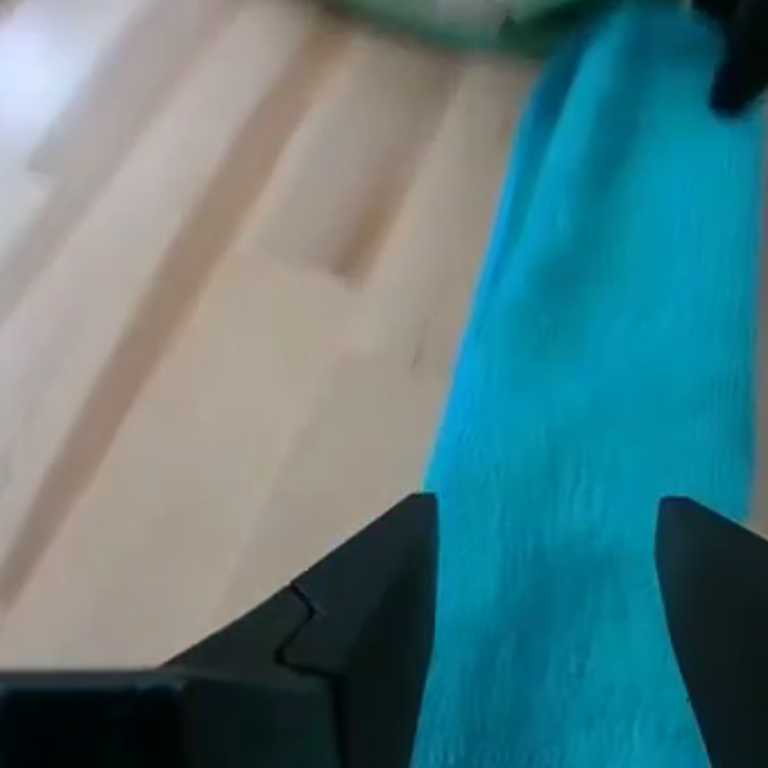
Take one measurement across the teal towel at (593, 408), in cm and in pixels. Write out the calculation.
True span ≈ 8.2 cm
Endpoints: (449, 400), (752, 418)
Apparent span = √((752 − 449)² + (418 − 400)²) = 304 px
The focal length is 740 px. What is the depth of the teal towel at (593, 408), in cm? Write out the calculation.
Distance = focal length × true span / apparent span = 740 × 8.2 / 304 = 20.0 cm
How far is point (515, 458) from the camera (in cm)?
18.2
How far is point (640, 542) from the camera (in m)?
0.18
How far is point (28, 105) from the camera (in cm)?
23.1
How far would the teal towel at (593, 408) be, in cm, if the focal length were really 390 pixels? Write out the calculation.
Distance = focal length × true span / apparent span = 390 × 8.2 / 304 = 10.5 cm
